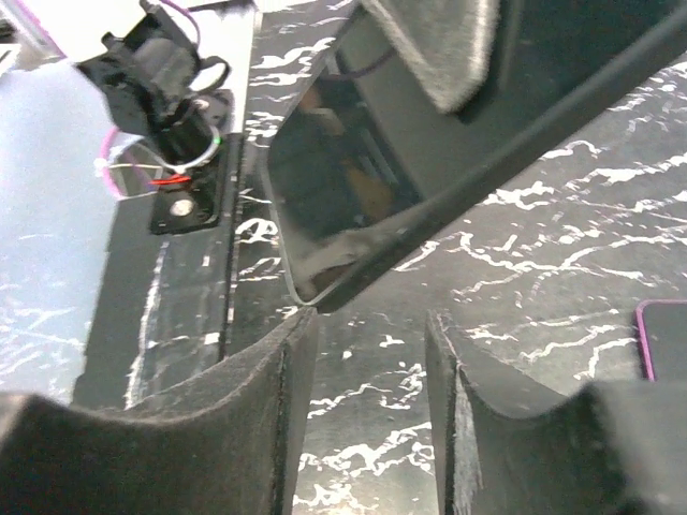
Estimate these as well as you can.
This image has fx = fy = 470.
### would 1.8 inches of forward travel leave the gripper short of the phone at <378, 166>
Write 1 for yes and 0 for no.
0

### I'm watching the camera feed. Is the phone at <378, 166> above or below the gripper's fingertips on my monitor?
above

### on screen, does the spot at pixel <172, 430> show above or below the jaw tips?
below

